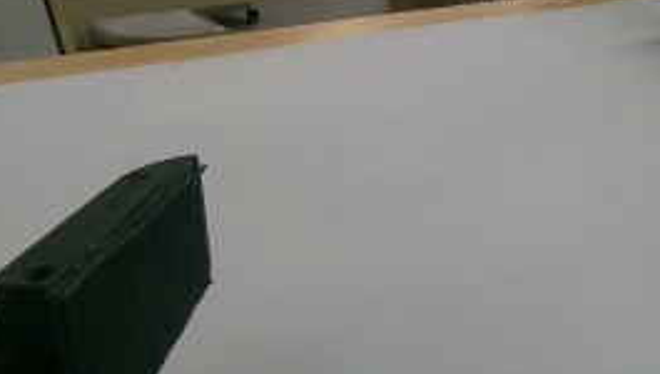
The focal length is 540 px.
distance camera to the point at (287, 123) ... 32 centimetres.
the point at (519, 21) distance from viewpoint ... 47 centimetres.
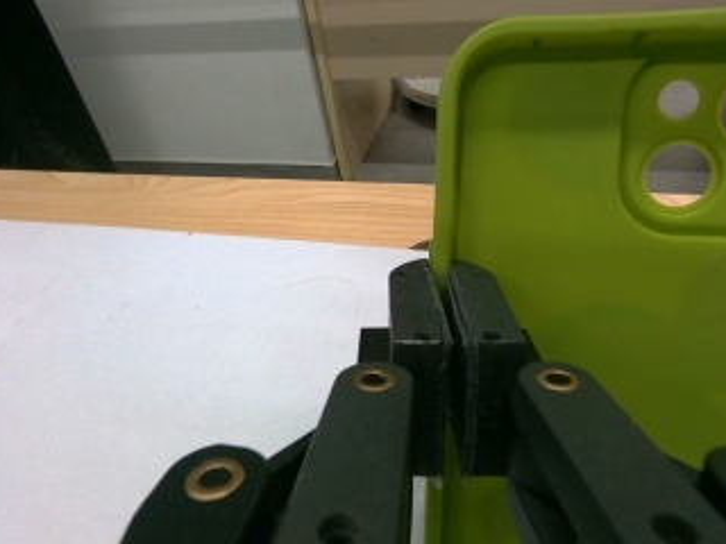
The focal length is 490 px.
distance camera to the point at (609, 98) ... 10 centimetres.
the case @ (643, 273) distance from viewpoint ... 11 centimetres.
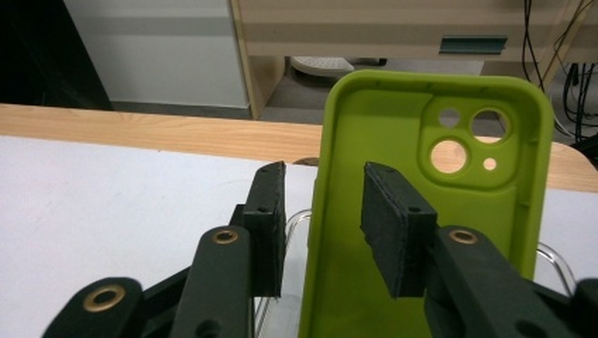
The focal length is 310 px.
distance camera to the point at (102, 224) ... 23 centimetres.
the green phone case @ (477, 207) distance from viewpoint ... 11 centimetres.
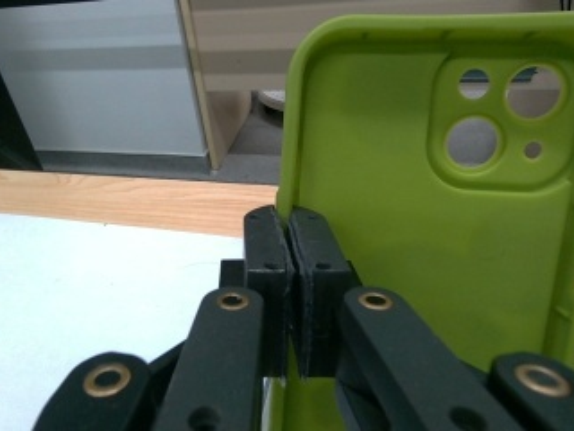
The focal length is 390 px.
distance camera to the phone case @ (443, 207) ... 11 centimetres.
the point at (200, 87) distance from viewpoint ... 132 centimetres.
